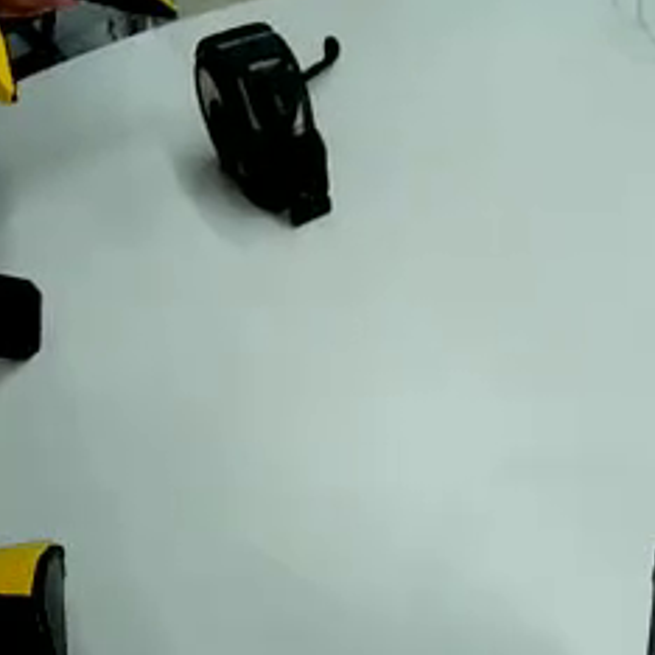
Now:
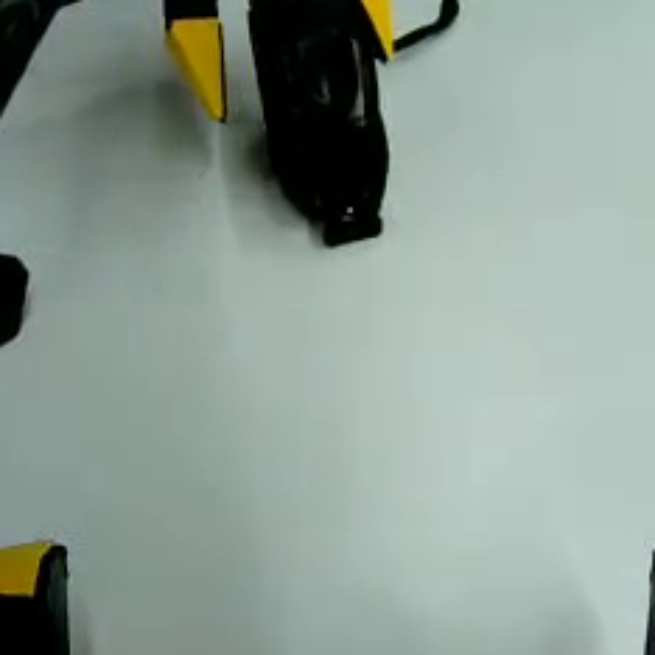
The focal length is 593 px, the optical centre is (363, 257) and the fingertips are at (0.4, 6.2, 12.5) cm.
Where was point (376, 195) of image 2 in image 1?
[322, 181]
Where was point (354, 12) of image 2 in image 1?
[281, 47]
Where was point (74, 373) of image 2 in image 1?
[90, 386]
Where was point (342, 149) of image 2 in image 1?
[291, 152]
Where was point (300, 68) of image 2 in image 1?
[256, 88]
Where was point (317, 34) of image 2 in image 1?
[265, 61]
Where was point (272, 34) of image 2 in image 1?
[228, 68]
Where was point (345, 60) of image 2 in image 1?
[288, 80]
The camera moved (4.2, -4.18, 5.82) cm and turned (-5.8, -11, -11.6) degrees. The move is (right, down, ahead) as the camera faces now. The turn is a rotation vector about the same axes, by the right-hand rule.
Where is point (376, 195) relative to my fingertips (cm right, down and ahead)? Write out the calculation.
Same point in image 1: (322, 181)
Lens distortion: small
With the camera's turn undone = (322, 181) rotated by (5.8, 11, 11.6) degrees = (459, 123)
Disparity in x = 459 - 376 = 83 px
Pixels from centre = 459 - 363 = 96 px
Depth = (focal length * move right - pixels from centre * move ahead) / disparity = (593 * 4.2 - 96 * 5.82) / 83 = (2490.6 - 558.72) / 83 = 1931.88 / 83 = 23.3 cm
Right of the camera = (x - centre x) * depth / focal length = (376 - 363) * 23.3 / 593 = 0.5 cm
Down from the camera = (y - centre y) * depth / focal length = (195 - 257) * 23.3 / 593 = -2.4 cm
From the fingertips = (right, down, depth) - fingertips = (0.5, -2.4, 23.3) - (0.4, 6.2, 12.5) = (0.1, -8.6, 10.8) cm
Is that point where the fingertips would close? no
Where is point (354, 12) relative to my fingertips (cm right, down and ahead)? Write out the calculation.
Same point in image 1: (281, 47)
Lens distortion: significant, but it mostly cancels in the depth
With the camera's turn undone = (281, 47) rotated by (5.8, 11, 11.6) degrees = (446, -24)
Disparity in x = 446 - 354 = 92 px
Pixels from centre = 446 - 363 = 83 px
Depth = (focal length * move right - pixels from centre * move ahead) / disparity = (593 * 4.2 - 83 * 5.82) / 92 = (2490.6 - 483.06) / 92 = 2007.54 / 92 = 21.8 cm
Right of the camera ~ -0.4 cm
Down from the camera ~ -9.6 cm
From the fingertips = (right, down, depth) - fingertips = (-0.4, -9.6, 21.8) - (0.4, 6.2, 12.5) = (-0.8, -15.8, 9.3) cm
Is that point where the fingertips would close? no
